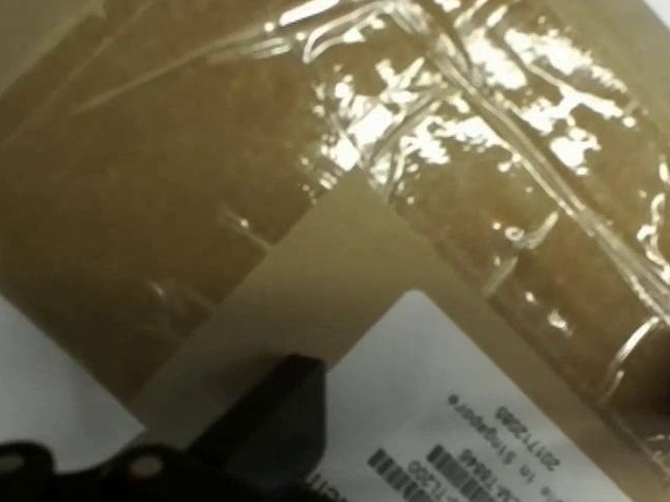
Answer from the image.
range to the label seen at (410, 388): 153 millimeters
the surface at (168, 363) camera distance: 151 millimeters
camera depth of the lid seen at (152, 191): 144 millimeters
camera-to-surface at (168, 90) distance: 141 millimeters
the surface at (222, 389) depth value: 153 millimeters
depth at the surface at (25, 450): 108 millimeters
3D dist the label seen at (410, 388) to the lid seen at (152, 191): 64 millimeters
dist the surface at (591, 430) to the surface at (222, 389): 76 millimeters
